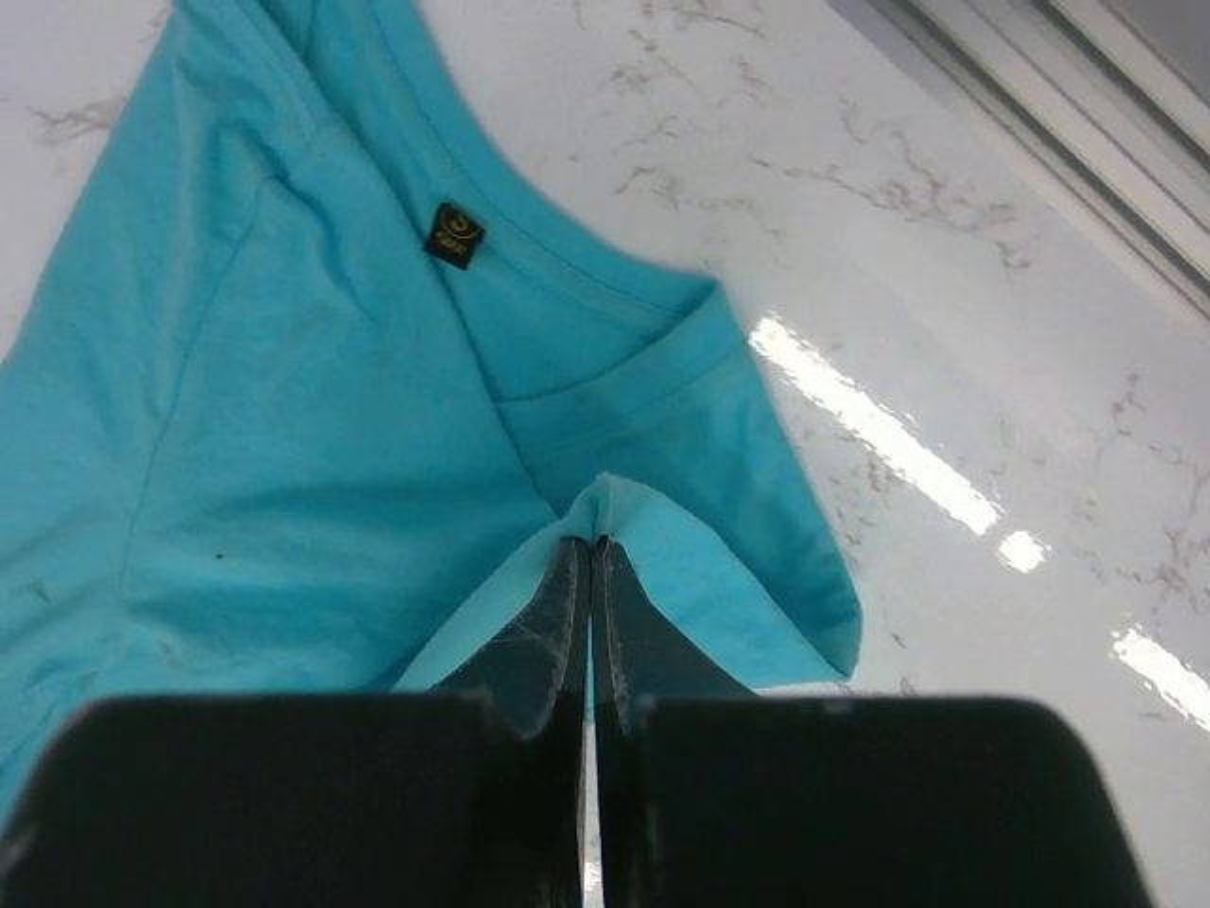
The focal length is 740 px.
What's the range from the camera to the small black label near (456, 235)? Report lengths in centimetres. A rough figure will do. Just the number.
23

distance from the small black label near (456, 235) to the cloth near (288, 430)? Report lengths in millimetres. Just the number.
93

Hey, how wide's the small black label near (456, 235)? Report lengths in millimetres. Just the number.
14

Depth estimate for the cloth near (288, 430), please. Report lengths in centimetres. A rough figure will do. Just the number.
26

